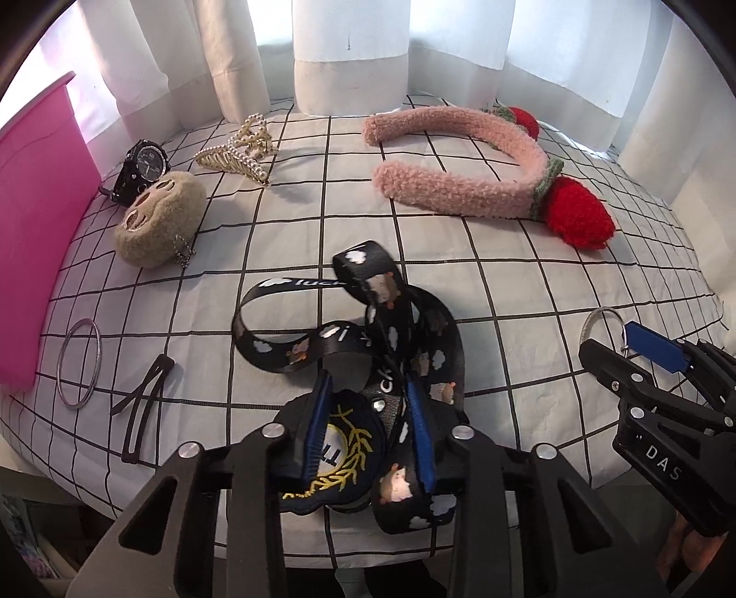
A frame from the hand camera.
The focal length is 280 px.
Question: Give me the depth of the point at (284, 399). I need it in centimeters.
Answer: 12.4 centimeters.

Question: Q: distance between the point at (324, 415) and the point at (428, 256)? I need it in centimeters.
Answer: 11.0 centimeters.

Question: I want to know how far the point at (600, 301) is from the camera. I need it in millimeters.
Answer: 151 millimeters.

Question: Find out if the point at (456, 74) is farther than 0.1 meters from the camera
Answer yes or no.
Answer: Yes.

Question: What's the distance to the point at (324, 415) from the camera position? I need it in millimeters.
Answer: 92 millimeters.

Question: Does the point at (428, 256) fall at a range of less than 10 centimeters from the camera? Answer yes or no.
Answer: No.

